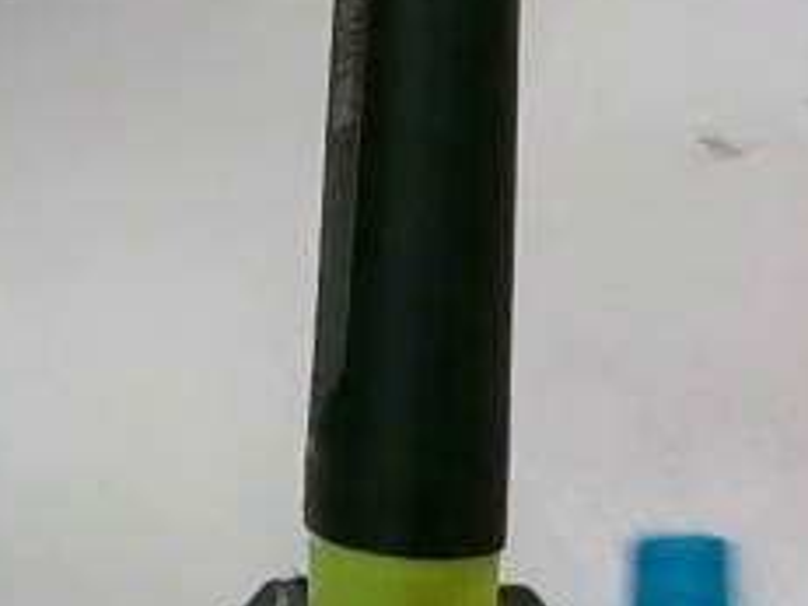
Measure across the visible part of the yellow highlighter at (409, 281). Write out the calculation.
Real span ~ 1.6 cm
Edges: (322, 279), (507, 284)
Span in the image = sqrt((507 - 322)**2 + (284 - 279)**2) = 185 px
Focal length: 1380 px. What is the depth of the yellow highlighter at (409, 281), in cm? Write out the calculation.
Distance from the camera = focal length * real span / span in the image = 1380 * 1.6 / 185 = 11.9 cm
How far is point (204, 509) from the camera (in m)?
0.402
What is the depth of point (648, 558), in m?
0.347
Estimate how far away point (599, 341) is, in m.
0.411
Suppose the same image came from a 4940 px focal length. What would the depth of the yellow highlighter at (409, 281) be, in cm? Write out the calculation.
Distance from the camera = focal length * real span / span in the image = 4940 * 1.6 / 185 = 42.7 cm
